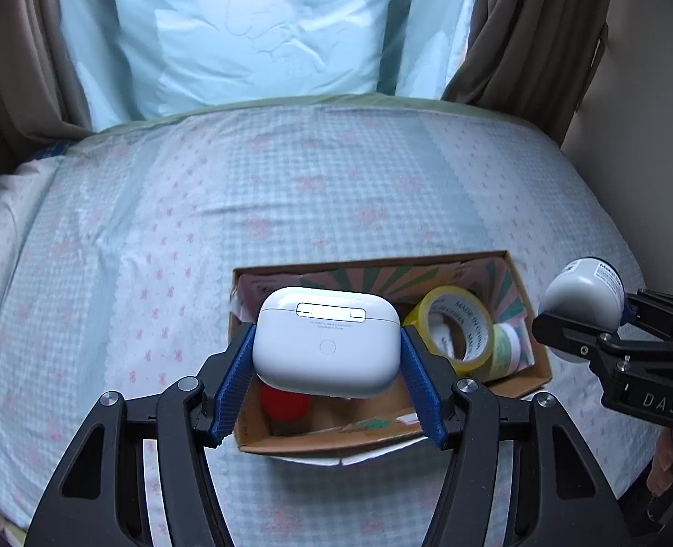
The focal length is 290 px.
between the open cardboard box at (521, 299) and the point at (572, 247) which is further from camera
=> The point at (572, 247)
Which is farther from the spot the photo was taken from, the point at (568, 237) or the yellow tape roll at (457, 326)?
=> The point at (568, 237)
Which sits closer to the camera, the white earbud case at (327, 340) or the light blue checked cover at (283, 196), in this frame?
=> The white earbud case
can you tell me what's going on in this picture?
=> a black gripper with blue pads is holding a small white case above an open cardboard box on a bed, with another gripper holding a white object off to the right.
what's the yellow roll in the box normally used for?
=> sticking or sealing things
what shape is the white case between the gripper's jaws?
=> it's a rounded rectangle with smooth, curved corners.
Along the viewing direction, how far away is the spot at (255, 38)? No need to be exact. Write numbers in words.
=> Six hundred thirty-five millimetres
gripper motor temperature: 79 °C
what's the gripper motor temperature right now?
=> the gripper motor is at 79 °C.
